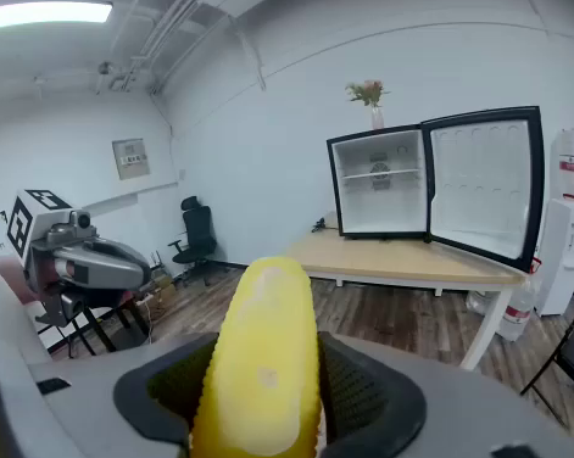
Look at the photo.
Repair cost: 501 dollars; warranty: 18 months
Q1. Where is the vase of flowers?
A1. The vase of flowers is on top of the small fridge.

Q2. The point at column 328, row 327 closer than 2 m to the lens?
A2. Yes

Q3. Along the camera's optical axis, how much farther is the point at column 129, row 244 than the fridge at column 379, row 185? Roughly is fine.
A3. 1.0 m

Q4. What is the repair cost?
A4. 501 dollars

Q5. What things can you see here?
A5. I can see a yellow object in a gripper, a small fridge, a table, flowers in a vase, an office chair and a robotic device.

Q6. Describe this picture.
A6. A gripper holds a yellow, corn-like object in a white-walled room, with an open mini fridge on a table and an office chair in the background.

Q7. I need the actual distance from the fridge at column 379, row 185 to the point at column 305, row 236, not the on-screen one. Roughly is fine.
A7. 0.5 m

